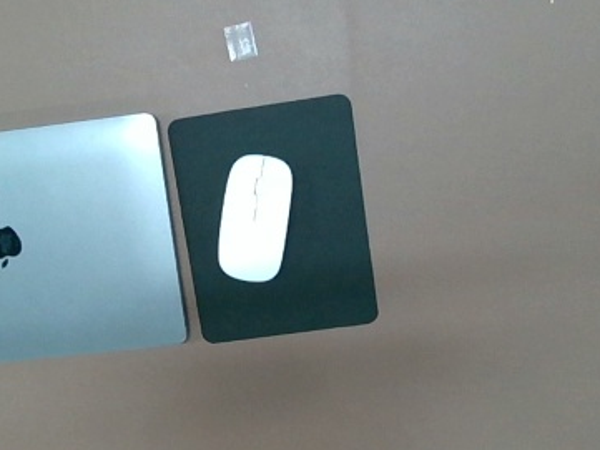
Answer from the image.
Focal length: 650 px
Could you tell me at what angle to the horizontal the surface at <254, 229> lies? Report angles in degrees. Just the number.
2
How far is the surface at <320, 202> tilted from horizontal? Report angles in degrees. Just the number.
0
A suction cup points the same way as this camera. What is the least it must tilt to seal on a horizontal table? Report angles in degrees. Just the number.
8
